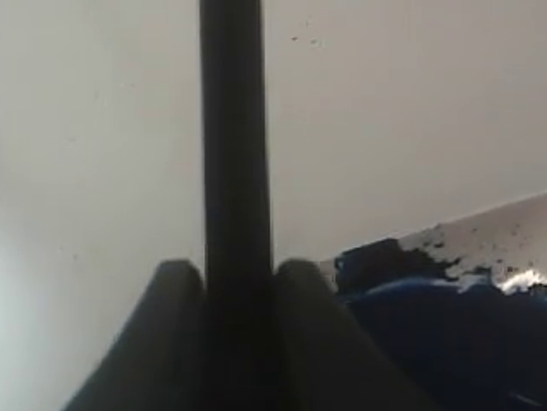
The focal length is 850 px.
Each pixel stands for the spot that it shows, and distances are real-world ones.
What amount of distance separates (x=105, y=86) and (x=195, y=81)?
104 millimetres

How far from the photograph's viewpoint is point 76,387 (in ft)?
1.425

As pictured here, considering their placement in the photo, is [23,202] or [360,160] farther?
[23,202]

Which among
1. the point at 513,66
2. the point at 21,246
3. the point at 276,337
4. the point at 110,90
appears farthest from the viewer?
the point at 110,90

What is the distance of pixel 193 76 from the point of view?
24.08 inches

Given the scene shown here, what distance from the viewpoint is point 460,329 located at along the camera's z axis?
342mm

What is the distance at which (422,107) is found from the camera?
458 millimetres

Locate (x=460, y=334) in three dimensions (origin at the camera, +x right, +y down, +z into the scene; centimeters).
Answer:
(7.1, 4.9, 34.1)

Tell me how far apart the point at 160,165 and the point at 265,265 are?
44.2 cm

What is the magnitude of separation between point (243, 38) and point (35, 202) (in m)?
0.506

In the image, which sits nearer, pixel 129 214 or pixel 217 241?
pixel 217 241

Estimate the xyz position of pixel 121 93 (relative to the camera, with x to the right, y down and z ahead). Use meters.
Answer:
(-0.119, -0.087, 0.650)

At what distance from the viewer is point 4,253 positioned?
0.564 m

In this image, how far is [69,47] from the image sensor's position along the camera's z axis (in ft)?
2.543

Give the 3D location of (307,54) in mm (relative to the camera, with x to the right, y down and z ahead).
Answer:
(22, -100, 554)

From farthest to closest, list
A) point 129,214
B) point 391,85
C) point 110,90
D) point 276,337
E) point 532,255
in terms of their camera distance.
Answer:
point 110,90, point 129,214, point 391,85, point 532,255, point 276,337

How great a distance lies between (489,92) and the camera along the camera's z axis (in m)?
0.441

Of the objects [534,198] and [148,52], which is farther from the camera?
[148,52]

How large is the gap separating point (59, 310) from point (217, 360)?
0.397 m

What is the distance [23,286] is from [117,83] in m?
0.206

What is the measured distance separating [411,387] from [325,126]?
0.406 m

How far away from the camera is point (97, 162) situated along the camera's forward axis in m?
0.588

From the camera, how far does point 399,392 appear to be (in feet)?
0.281
